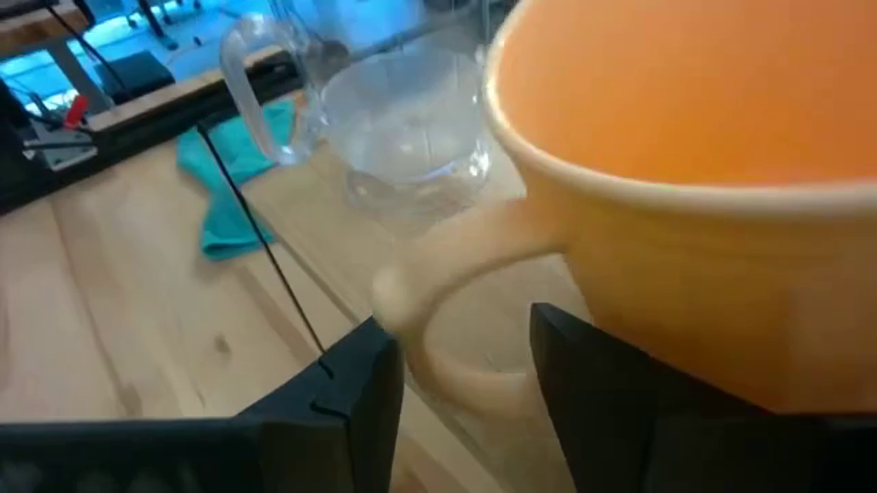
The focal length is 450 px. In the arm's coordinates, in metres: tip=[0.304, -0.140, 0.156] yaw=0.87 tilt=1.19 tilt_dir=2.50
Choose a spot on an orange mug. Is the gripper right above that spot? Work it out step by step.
Orange mug: at (720, 258)
Where the gripper would land: (479, 323)
Offset right in the picture ≈ 0.034 m
Offset up in the picture ≈ -0.023 m, after correcting for the viewing angle (in raw pixels, the point is above the landing spot)
Picture right, in the arm's axes = (cos(yaw), sin(yaw)) = (cos(0.87), sin(0.87)) = (0.645, 0.764)
Picture up, in the arm's axes = (-sin(yaw), cos(yaw)) = (-0.764, 0.645)
Move = offset right × picture right + offset up × picture up = 0.034 × (0.645, 0.764) + (-0.023) × (-0.764, 0.645) = (0.040, 0.011) m
Goal = tip + move = (0.304, -0.140) + (0.040, 0.011) = (0.344, -0.129) m
Length of the move = √(0.040² + 0.011²) = 0.041 m
Lined up (within 0.02 m)? 0.041 ≥ 0.02, so no
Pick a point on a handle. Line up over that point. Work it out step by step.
Handle: at (503, 233)
Where the gripper would land: (479, 323)
Offset right in the picture ≈ 0.007 m
Offset up in the picture ≈ -0.006 m, after correcting for the viewing angle (in raw pixels, the point is above the landing spot)
Picture right, in the arm's axes = (cos(yaw), sin(yaw)) = (cos(0.87), sin(0.87)) = (0.645, 0.764)
Picture up, in the arm's axes = (-sin(yaw), cos(yaw)) = (-0.764, 0.645)
Move = offset right × picture right + offset up × picture up = 0.007 × (0.645, 0.764) + (-0.006) × (-0.764, 0.645) = (0.009, 0.001) m
Goal = tip + move = (0.304, -0.140) + (0.009, 0.001) = (0.313, -0.139) m
Length of the move = √(0.009² + 0.001²) = 0.009 m
Lined up before the move (within 0.02 m)? 0.009 < 0.02, so yes
